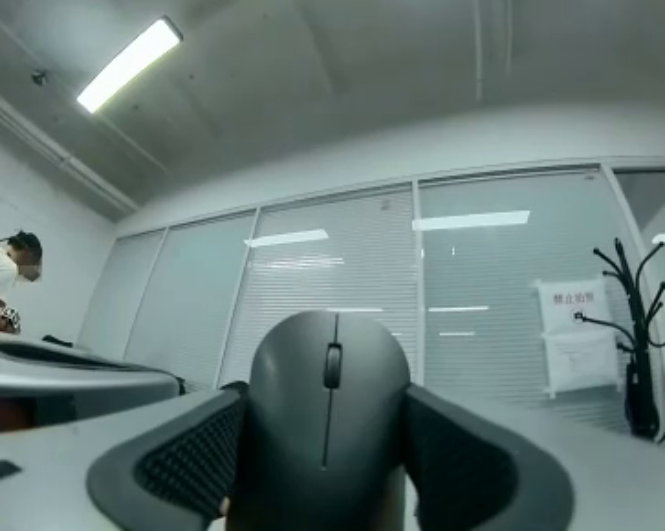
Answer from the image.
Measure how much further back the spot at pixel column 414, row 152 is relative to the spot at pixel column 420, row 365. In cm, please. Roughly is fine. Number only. 42
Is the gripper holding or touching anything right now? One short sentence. The gripper is holding a grey computer mouse between its two fingers.
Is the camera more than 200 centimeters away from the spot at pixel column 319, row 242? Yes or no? no
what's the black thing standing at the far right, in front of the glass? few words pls a black coat rack
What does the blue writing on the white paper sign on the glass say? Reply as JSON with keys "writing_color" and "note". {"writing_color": "red", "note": "The large writing on the sign is red, not blue; it reads 禁止拍照 (no photos)."}
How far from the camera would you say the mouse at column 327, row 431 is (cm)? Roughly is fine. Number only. 8
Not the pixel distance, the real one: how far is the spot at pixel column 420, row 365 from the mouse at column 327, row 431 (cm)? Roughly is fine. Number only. 112
